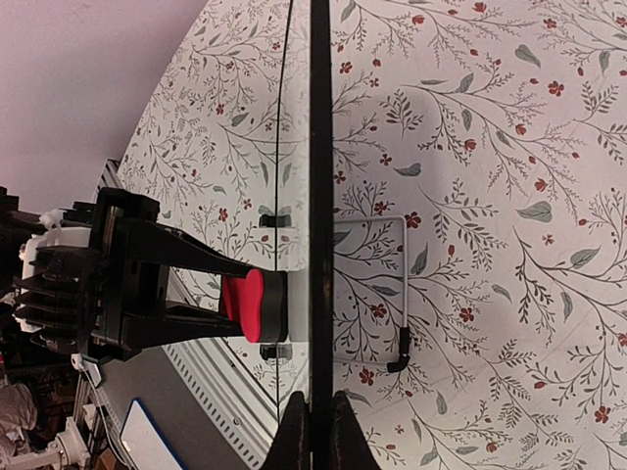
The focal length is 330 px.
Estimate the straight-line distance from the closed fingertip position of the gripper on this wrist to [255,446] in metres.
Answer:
0.397

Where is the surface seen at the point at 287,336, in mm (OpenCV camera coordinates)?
(-15, 54, 170)

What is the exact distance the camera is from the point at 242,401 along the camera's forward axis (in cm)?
41.0

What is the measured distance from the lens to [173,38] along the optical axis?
22.58 inches

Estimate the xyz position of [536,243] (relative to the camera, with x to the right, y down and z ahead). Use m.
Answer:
(0.197, 0.009, 0.253)

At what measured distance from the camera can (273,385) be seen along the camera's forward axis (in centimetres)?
38.5

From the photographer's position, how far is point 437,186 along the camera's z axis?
304 millimetres

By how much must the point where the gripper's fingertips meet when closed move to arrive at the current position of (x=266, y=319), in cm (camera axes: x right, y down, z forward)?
(-2.5, -0.9, 6.9)

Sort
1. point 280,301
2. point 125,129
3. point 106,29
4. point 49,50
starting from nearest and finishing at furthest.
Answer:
point 280,301 → point 49,50 → point 106,29 → point 125,129

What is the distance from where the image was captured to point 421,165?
313 millimetres

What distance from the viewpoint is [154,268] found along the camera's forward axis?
0.651 ft

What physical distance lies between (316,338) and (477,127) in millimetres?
290

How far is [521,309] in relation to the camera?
0.255 m

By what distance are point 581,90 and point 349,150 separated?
25.6 cm

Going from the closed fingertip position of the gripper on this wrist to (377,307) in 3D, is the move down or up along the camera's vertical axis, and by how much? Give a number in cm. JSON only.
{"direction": "down", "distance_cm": 2.3}

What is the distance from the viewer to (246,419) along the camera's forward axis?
0.405 m

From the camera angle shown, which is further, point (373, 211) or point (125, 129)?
point (125, 129)

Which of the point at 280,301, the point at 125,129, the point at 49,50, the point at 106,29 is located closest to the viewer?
the point at 280,301

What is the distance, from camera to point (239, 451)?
0.409m

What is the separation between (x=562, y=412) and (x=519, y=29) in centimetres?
38.3

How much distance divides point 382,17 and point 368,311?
0.343 m

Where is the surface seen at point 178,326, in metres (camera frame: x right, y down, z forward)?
(-0.073, 0.050, 0.164)

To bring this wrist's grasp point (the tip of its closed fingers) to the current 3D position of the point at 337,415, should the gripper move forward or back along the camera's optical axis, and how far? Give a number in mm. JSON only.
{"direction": "back", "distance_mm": 19}

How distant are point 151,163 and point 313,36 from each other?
56.7 centimetres

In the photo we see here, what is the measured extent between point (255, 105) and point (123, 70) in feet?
1.213

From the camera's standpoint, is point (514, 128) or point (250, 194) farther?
point (250, 194)
